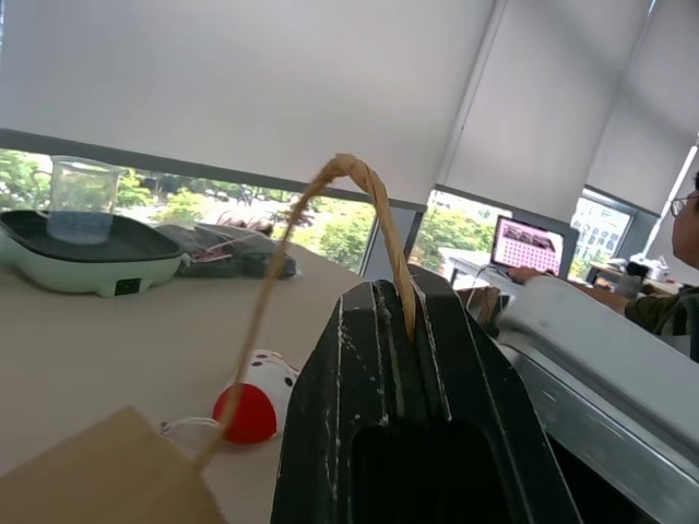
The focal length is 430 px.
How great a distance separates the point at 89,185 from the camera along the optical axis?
542 millimetres

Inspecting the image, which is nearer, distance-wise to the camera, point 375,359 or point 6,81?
point 375,359

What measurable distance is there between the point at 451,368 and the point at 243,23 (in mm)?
927

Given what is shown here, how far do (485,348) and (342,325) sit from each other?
0.023m

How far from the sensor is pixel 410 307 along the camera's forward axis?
73 mm

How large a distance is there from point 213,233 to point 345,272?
0.280m

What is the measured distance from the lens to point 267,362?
0.363 m

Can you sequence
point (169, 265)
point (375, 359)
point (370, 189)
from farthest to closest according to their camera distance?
point (169, 265) > point (370, 189) > point (375, 359)

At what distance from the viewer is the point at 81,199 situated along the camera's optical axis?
1.784ft

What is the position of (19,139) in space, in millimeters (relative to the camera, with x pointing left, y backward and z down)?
(497, -638, -183)

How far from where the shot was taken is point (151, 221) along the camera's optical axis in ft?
2.211

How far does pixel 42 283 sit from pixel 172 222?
0.235m

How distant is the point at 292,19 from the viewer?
891 millimetres

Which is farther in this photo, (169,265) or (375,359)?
(169,265)

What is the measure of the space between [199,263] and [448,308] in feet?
1.933

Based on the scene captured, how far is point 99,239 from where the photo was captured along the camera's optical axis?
556 mm

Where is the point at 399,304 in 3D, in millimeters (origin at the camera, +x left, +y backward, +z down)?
(-9, -76, 8)

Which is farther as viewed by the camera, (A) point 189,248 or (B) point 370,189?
(A) point 189,248

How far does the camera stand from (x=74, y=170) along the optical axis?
20.77 inches

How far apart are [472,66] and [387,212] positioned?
1465 millimetres

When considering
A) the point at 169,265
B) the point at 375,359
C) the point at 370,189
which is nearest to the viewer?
the point at 375,359

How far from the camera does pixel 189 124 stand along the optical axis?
2.706 ft

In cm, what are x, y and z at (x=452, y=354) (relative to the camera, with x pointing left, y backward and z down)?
(-1.5, -6.4, 1.4)
